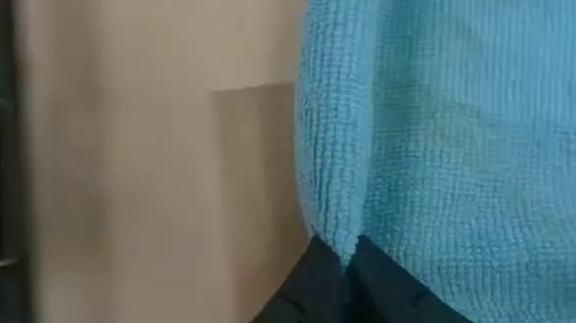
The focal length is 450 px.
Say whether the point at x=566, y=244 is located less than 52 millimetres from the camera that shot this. no
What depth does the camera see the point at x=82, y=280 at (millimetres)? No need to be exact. about 136 millimetres
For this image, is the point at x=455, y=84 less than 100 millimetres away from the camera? no
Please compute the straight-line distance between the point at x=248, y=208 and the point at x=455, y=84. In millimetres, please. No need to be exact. about 74 millimetres
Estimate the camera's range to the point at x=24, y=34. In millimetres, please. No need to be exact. about 151 millimetres
